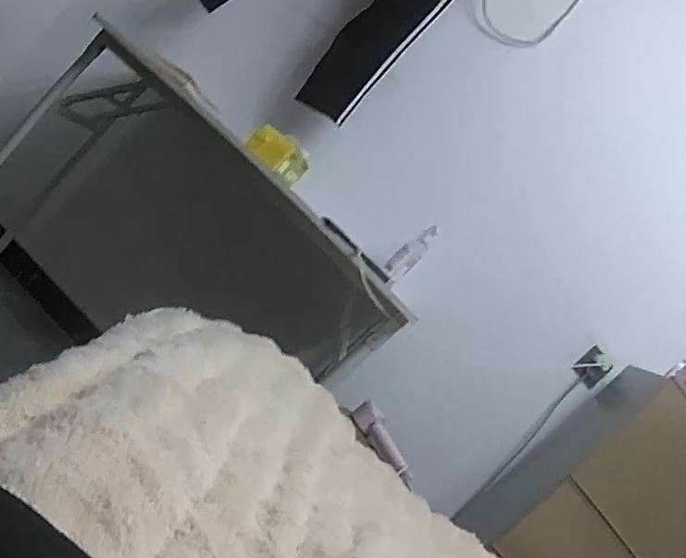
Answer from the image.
Looking through the camera, the point at (143,13) is about 1.89 m away.
The direct distance between the point at (483,64) and the point at (224,57) works out to 0.71 m.
In the real scene, the point at (205,101) and the point at (143,13) are separated by 0.35 m, point to point.
Going straight from the point at (321,85) to the point at (653,57) covers 0.98 m.
The point at (321,85) is at a depth of 1.79 m.
Seen from the camera, the point at (460,431) lies at a depth of 1.86 m.
From the lens, the point at (653,57) is about 1.86 m away.
